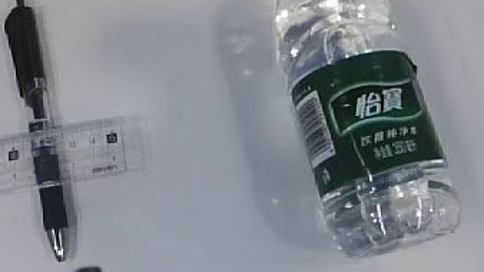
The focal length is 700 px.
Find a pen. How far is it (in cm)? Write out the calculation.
Location: (20, 22)
Opposite edges: (15, 1), (65, 254)
Apparent span = √((65 - 15)² + (254 - 1)²) = 258 px
Physical span ≈ 13.9 cm
Distance = focal length · physical span / apparent span = 700 · 13.9 / 258 = 37.7 cm
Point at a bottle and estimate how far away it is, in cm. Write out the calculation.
Location: (375, 156)
Opposite edges: (289, 90), (408, 56)
Apparent span = √((408 - 289)² + (90 - 56)²) = 124 px
Physical span ≈ 5.7 cm
Distance = focal length · physical span / apparent span = 700 · 5.7 / 124 = 32.2 cm
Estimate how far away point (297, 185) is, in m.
0.354
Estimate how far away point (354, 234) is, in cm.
30.1
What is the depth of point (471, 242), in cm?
34.2
